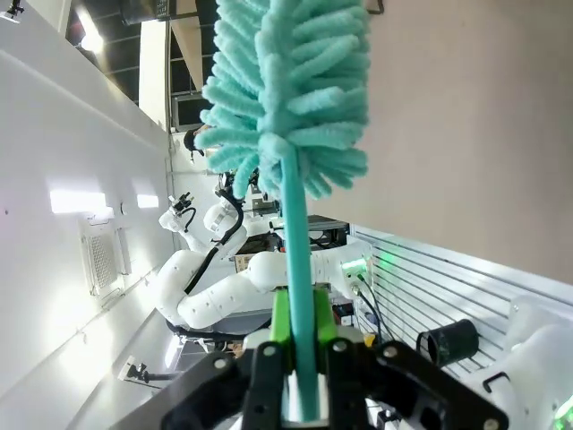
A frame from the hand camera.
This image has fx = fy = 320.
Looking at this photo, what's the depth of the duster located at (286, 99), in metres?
0.126 metres
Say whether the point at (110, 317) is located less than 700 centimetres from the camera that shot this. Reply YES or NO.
YES
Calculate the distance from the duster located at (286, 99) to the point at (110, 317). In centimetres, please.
332.9 centimetres
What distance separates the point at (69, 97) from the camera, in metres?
2.296 metres
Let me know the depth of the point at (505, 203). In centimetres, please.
27.0 centimetres
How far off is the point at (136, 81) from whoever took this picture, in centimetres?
519.0 centimetres
